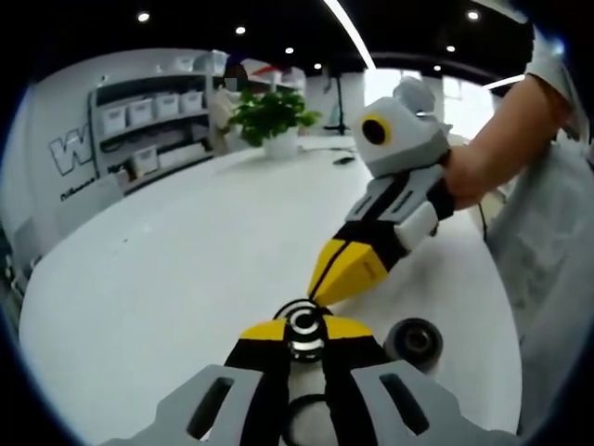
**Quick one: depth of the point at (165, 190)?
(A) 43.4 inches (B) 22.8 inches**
(B) 22.8 inches

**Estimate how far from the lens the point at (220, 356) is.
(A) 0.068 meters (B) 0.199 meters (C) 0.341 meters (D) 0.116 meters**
(D) 0.116 meters

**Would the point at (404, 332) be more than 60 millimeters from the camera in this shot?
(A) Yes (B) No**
(A) Yes

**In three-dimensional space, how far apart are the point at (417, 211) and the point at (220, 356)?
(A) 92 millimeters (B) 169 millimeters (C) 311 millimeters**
(B) 169 millimeters

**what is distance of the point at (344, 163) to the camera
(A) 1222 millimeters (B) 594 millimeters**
(B) 594 millimeters

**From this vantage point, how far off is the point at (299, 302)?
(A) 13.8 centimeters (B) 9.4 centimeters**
(A) 13.8 centimeters

